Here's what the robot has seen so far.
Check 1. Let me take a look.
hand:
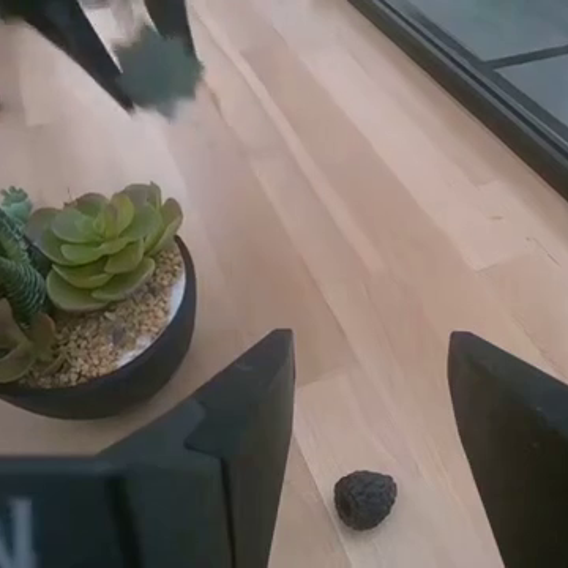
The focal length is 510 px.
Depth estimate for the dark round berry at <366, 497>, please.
21.1 centimeters
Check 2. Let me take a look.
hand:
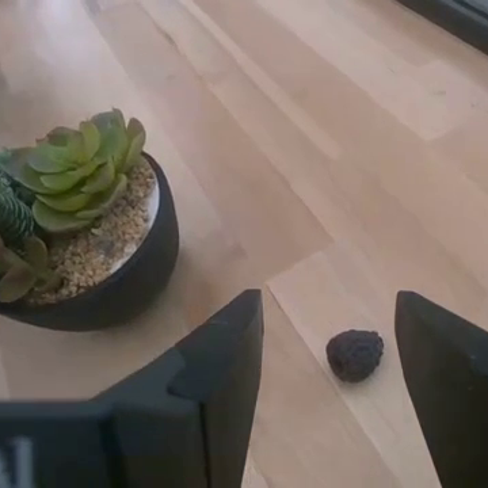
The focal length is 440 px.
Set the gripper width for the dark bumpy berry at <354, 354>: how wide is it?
2.5 centimeters
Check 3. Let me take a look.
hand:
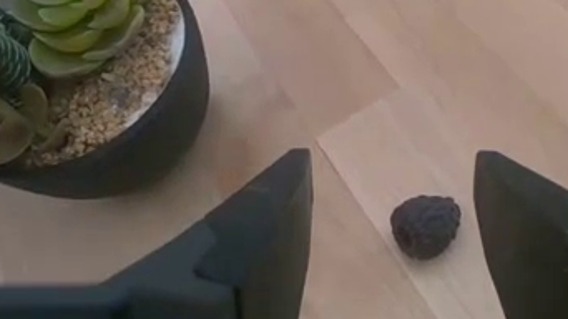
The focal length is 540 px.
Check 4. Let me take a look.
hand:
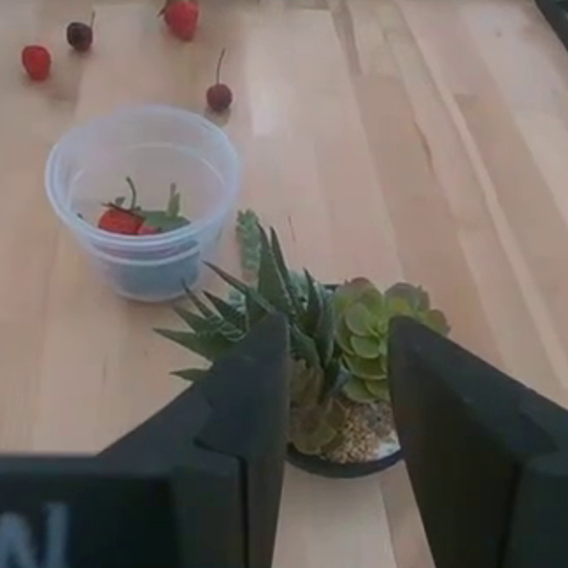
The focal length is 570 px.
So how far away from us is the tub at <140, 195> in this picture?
37.7 centimeters
